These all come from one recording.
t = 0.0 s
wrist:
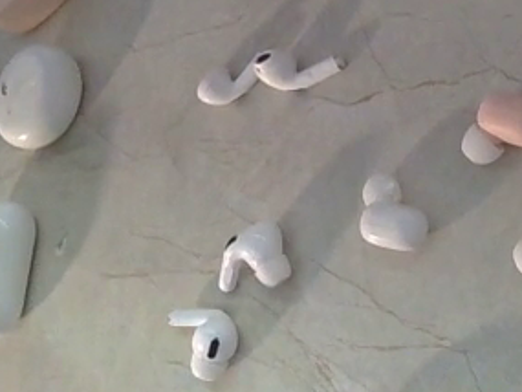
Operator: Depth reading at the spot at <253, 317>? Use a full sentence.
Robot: Measured from the camera, the spot at <253, 317> is 260 mm away.
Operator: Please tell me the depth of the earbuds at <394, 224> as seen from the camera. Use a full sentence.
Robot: Seen from the camera, the earbuds at <394, 224> lies at a depth of 222 mm.
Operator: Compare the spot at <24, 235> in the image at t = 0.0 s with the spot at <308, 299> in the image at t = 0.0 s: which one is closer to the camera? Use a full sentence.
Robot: Between the spot at <24, 235> in the image at t = 0.0 s and the spot at <308, 299> in the image at t = 0.0 s, the lens is nearest to the spot at <308, 299> in the image at t = 0.0 s.
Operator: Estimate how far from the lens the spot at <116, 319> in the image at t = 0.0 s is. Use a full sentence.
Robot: From where the picture was taken, the spot at <116, 319> in the image at t = 0.0 s is about 301 mm away.
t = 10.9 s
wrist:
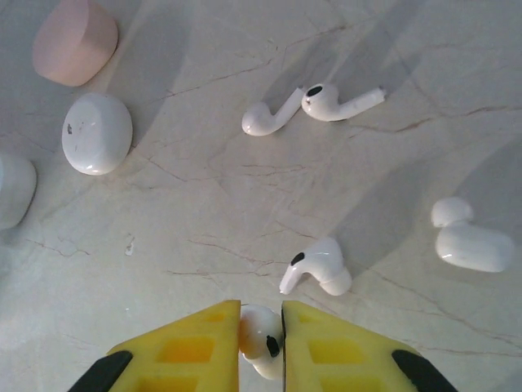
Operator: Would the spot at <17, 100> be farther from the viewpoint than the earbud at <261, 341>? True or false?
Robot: true
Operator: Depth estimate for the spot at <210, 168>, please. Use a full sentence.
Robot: Along the camera's viewing axis, the spot at <210, 168> is 165 mm out.
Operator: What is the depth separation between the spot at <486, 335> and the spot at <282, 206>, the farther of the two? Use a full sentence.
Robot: With the spot at <486, 335> set to zero depth, the spot at <282, 206> sits at 38 mm.
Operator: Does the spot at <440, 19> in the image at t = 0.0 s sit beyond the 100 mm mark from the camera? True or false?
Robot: true
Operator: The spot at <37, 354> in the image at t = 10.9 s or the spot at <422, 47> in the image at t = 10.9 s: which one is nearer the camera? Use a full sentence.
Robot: Comparing how far the spot at <37, 354> in the image at t = 10.9 s and the spot at <422, 47> in the image at t = 10.9 s are from the camera, the nearer is the spot at <422, 47> in the image at t = 10.9 s.
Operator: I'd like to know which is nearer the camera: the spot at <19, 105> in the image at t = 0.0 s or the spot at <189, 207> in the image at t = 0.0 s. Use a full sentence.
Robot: Between the spot at <19, 105> in the image at t = 0.0 s and the spot at <189, 207> in the image at t = 0.0 s, the one more in the foreground is the spot at <189, 207> in the image at t = 0.0 s.
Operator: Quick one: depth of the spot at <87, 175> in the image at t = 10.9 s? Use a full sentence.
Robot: The estimated depth of the spot at <87, 175> in the image at t = 10.9 s from the camera is 211 mm.
